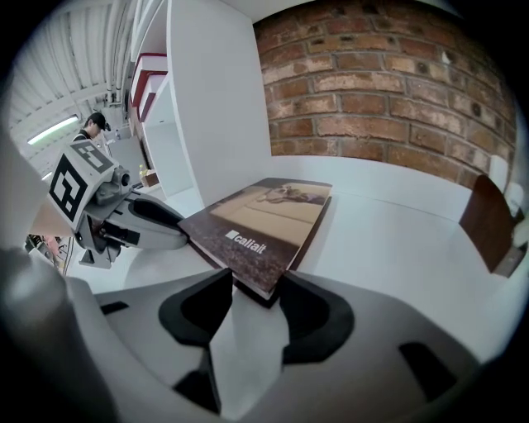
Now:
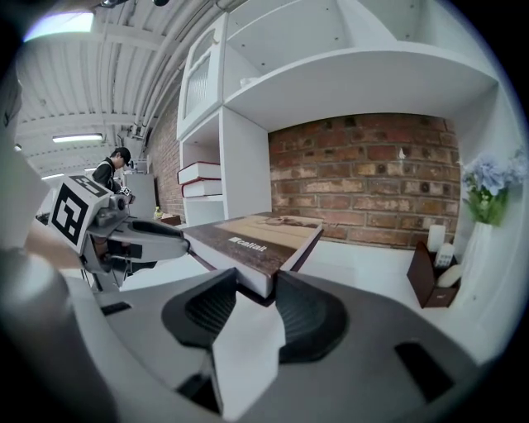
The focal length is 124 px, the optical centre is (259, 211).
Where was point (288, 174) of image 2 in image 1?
[290, 71]
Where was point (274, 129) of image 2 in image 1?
[262, 17]
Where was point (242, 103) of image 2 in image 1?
out of view
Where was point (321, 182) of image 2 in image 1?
[341, 75]
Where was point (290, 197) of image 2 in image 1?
[295, 101]
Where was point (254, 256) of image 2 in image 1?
on the gripper
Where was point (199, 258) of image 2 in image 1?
moved
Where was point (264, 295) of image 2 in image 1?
on the gripper
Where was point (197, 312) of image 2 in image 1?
on the gripper
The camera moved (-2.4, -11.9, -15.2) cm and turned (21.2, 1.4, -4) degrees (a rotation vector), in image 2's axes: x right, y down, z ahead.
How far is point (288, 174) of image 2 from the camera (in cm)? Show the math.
Same point in image 1: (290, 71)
Lens distortion: too large to triangulate
Depth by eye ≈ 51.0 cm
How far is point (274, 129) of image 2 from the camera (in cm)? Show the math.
Same point in image 1: (262, 17)
Lens distortion: too large to triangulate
Depth by eye ≈ 42.9 cm
